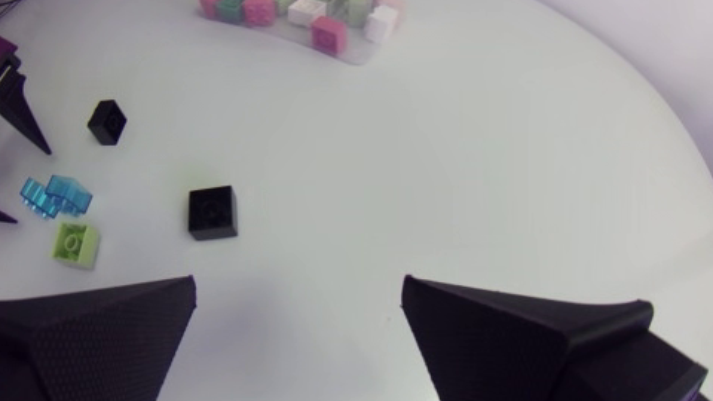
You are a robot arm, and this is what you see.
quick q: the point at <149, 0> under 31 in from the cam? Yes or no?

Yes

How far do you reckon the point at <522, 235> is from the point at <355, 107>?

7.1 in

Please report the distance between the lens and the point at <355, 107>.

11.7 in

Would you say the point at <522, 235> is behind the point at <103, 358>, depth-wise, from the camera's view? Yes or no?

Yes

